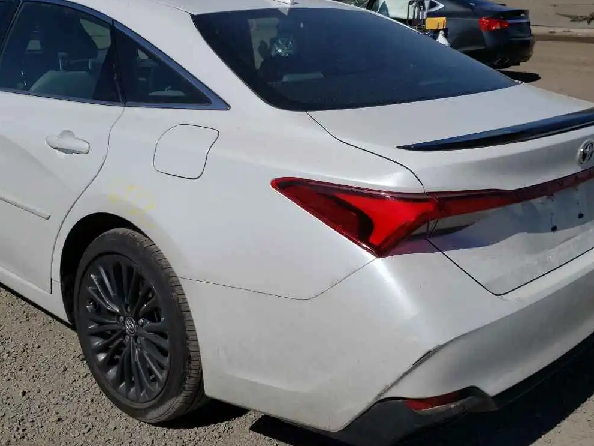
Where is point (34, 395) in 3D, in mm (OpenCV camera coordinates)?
(-1087, 713, 3108)

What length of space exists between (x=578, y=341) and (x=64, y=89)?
2226mm

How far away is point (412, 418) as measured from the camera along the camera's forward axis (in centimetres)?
223

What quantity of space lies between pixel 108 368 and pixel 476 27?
9.64 meters

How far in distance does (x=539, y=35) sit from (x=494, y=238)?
77.4ft

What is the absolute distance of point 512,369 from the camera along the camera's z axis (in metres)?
2.39

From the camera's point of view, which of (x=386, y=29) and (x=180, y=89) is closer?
(x=180, y=89)

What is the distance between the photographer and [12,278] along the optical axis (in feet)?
11.1

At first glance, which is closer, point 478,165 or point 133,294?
point 478,165

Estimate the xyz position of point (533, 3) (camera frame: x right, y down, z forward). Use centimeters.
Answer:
(877, -818, 2871)

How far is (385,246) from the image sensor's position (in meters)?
2.14

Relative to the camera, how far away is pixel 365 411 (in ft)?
7.39

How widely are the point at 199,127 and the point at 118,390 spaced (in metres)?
1.12

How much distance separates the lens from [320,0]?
12.7ft

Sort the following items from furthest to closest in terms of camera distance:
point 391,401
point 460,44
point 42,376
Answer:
point 460,44
point 42,376
point 391,401

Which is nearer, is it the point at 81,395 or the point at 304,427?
the point at 304,427

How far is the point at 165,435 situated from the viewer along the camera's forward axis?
288 cm

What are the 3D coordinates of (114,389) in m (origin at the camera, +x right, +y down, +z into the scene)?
(-0.72, 0.65, 2.98)

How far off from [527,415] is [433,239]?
1250 mm

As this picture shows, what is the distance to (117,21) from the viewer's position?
304 centimetres

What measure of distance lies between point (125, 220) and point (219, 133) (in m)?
0.52

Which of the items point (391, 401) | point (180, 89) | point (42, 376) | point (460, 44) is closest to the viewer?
point (391, 401)

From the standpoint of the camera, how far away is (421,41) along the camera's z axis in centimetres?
356
